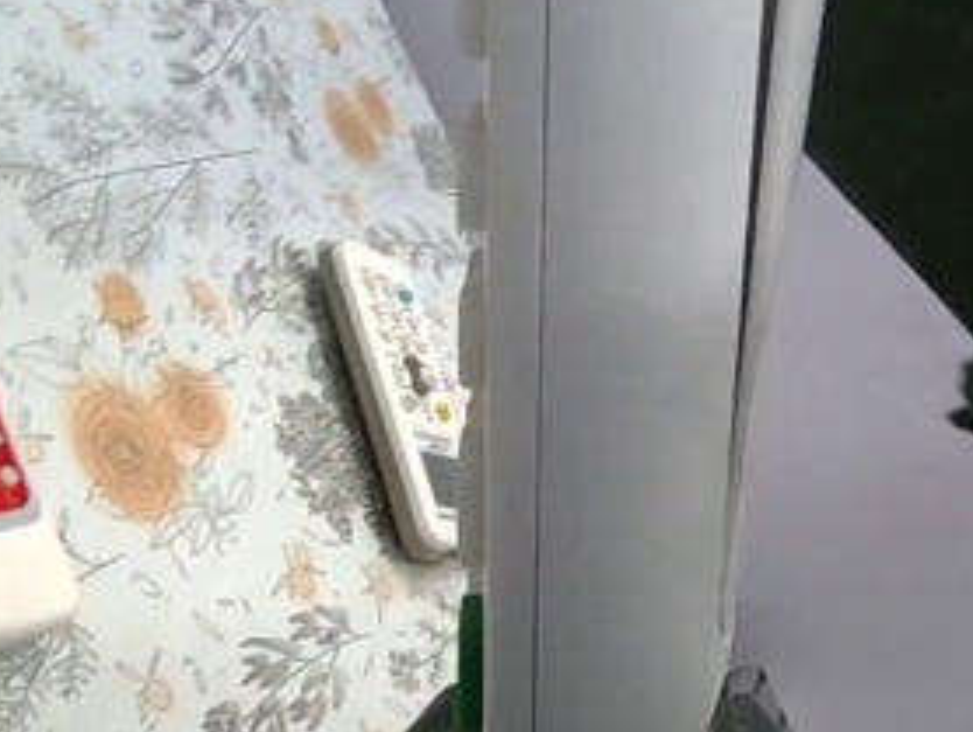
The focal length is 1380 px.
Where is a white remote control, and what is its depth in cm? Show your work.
Location: (414, 408)
Opposite edges: (362, 245), (454, 547)
Span in pixels = sqrt((454 - 362)^2 + (547 - 245)^2) = 316 px
True span: about 12.9 cm
Distance from the camera = focal length * true span / span in pixels = 1380 * 12.9 / 316 = 56.3 cm
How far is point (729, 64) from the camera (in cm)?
8.7
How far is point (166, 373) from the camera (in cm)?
44.1
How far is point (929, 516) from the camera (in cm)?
78.2
